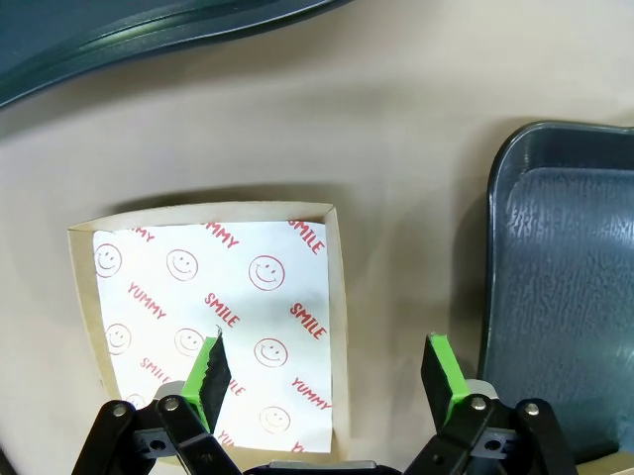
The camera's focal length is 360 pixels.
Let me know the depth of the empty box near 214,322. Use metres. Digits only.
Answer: 0.177
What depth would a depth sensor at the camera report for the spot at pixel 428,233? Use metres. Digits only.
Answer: 0.161
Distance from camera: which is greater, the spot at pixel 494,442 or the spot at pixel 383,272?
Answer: spot at pixel 383,272
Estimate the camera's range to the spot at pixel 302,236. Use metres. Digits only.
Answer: 0.163
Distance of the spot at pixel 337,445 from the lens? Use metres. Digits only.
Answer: 0.184
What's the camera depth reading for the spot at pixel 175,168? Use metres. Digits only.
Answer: 0.166
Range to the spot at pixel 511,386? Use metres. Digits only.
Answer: 0.167
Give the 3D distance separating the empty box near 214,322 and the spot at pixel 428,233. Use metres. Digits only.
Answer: 0.115
